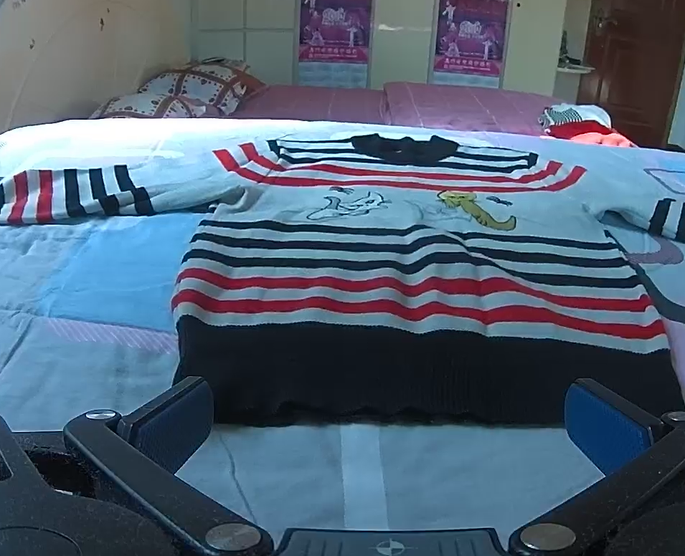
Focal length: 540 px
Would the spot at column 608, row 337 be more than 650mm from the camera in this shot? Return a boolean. false
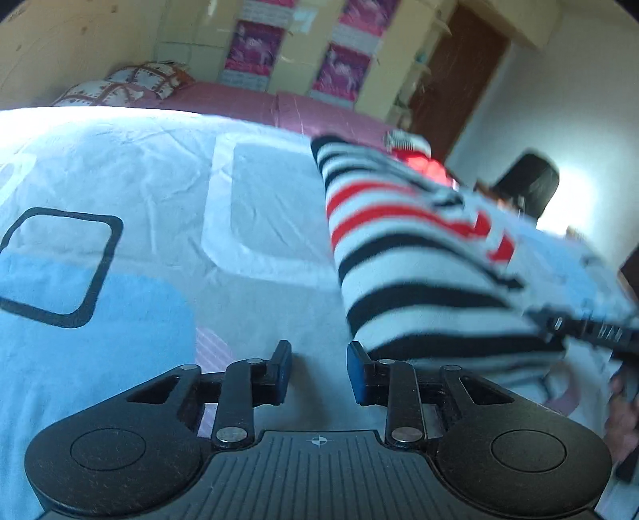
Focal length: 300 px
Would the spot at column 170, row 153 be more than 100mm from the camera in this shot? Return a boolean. true
